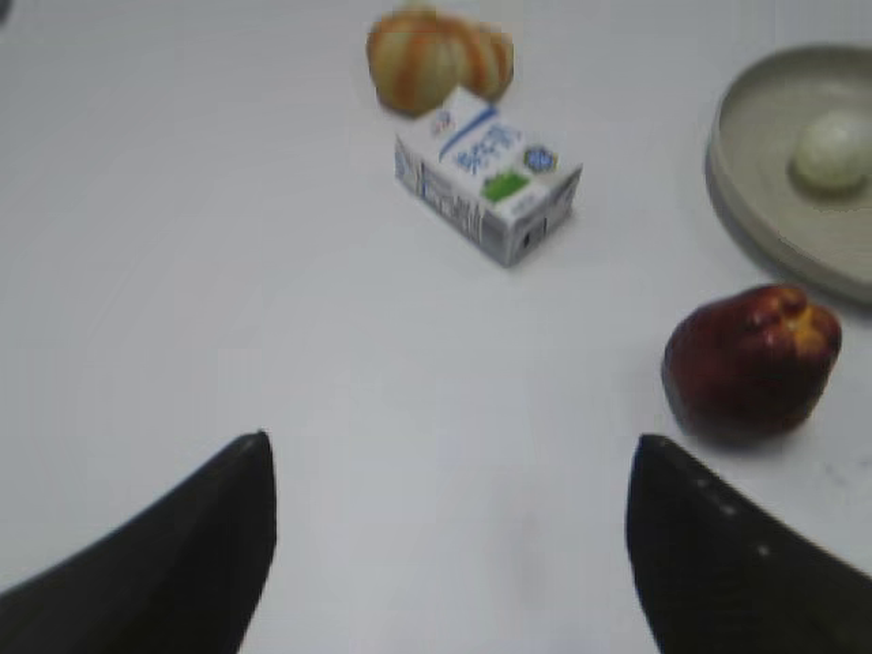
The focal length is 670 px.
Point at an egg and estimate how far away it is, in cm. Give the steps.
Position in the image: (834, 149)
Edge pixels: (831, 111), (831, 192)
Span in pixels = 192 - 111 = 81 px
Real span ≈ 5.3 cm
Distance from the camera = focal length * real span / span in pixels = 670 * 5.3 / 81 = 43.8 cm
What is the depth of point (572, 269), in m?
0.437
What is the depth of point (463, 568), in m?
0.330
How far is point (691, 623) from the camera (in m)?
0.094
